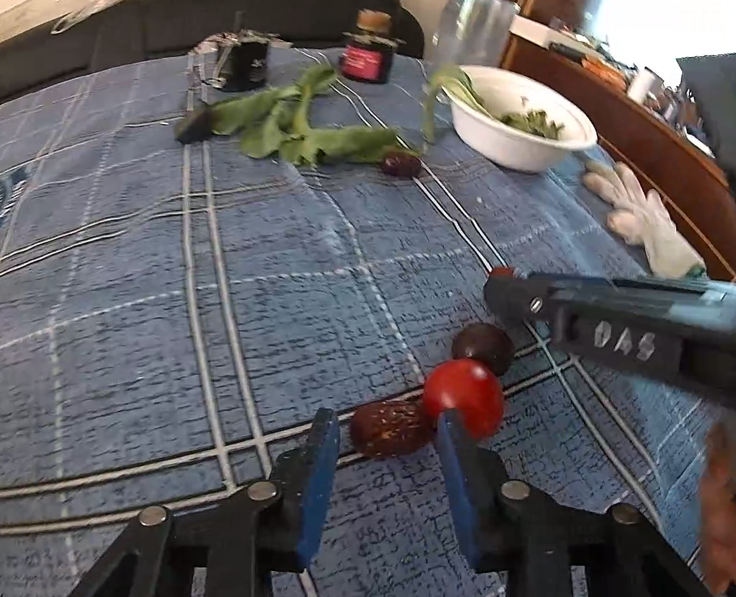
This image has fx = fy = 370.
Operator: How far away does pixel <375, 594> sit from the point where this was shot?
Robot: 0.092 m
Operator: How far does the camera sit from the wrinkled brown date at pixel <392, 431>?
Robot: 0.119 m
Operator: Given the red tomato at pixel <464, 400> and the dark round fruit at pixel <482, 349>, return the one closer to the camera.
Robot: the red tomato
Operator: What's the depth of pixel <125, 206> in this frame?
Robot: 0.186 m
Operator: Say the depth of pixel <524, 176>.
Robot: 0.285 m
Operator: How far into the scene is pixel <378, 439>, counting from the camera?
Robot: 0.118 m
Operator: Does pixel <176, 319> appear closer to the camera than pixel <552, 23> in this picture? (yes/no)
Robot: yes
